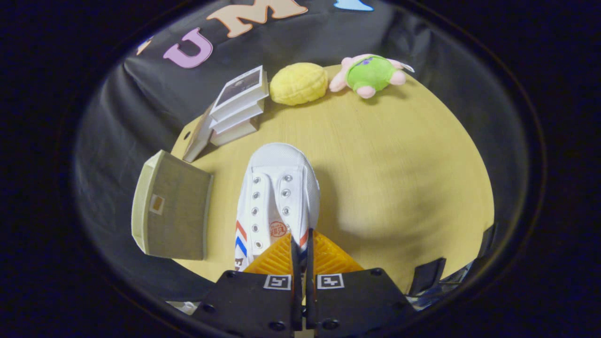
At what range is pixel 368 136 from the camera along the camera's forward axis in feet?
0.923

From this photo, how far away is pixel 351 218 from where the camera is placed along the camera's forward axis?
0.769 ft

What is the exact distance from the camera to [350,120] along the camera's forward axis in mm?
310

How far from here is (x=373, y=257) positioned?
19.3cm

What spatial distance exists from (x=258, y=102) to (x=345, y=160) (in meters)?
0.275

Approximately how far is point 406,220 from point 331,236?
0.424ft

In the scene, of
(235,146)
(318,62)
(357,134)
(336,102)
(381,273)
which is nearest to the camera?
(381,273)

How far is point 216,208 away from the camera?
338mm

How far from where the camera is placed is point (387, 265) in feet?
0.587

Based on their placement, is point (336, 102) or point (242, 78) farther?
point (242, 78)

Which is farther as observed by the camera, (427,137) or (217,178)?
(217,178)

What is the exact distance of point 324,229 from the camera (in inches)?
9.47

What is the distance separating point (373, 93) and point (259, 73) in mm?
343

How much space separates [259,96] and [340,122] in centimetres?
21.3

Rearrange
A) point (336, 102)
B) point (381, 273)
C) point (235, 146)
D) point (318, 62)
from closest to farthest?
1. point (381, 273)
2. point (336, 102)
3. point (235, 146)
4. point (318, 62)

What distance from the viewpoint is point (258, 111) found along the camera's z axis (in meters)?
0.356

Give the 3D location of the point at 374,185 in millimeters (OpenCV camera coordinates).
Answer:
(120, 20, 243)

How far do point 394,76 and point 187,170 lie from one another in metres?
0.542

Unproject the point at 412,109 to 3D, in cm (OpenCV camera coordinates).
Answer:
(25.6, -17.8, 26.6)

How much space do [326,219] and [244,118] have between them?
34.8cm

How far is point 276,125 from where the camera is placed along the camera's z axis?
0.379m

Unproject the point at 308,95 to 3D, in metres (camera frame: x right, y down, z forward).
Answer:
(0.010, -0.227, 0.335)

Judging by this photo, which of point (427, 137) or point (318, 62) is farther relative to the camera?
point (318, 62)
